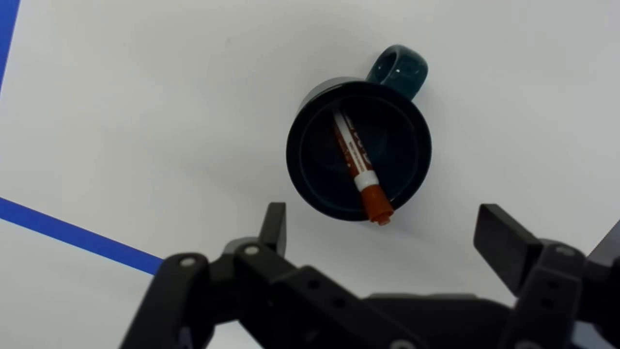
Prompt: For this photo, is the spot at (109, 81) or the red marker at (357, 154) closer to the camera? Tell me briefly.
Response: It looks like the red marker at (357, 154) is nearer.

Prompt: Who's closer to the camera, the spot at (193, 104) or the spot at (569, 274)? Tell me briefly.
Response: The spot at (569, 274) sits closer.

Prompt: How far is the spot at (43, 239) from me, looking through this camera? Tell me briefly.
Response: Looks like 37cm.

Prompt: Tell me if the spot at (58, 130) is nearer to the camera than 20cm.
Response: no

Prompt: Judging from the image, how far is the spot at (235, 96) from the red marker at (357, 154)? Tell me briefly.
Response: Looks like 13cm.

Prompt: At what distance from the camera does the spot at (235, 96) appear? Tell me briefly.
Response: It's roughly 32cm from the lens.

